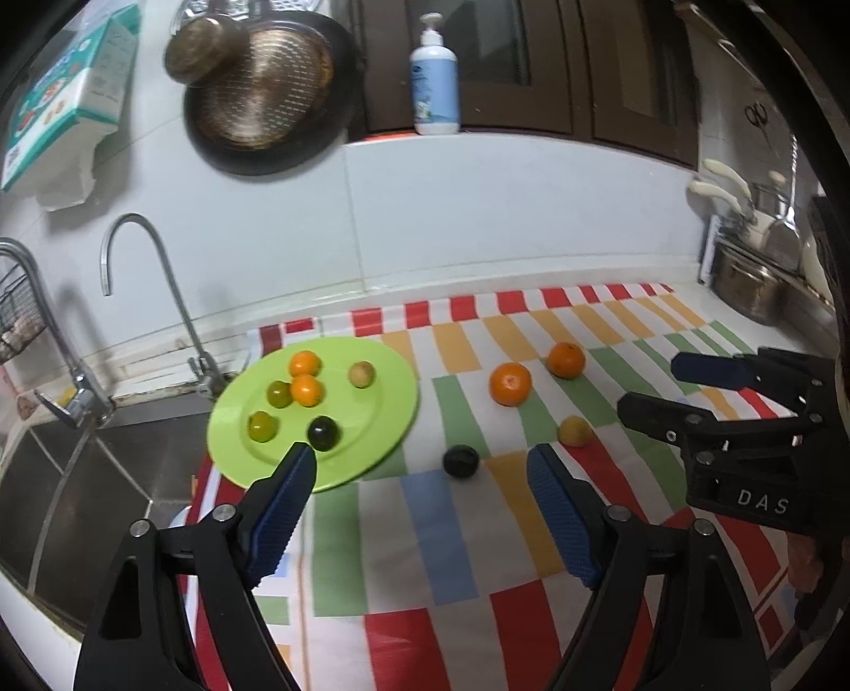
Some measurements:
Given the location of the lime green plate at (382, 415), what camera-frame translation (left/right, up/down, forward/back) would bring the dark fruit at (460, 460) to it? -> left: 6.4 centimeters, up: 2.4 centimeters, forward: 5.9 centimeters
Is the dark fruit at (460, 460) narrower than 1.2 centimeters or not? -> no
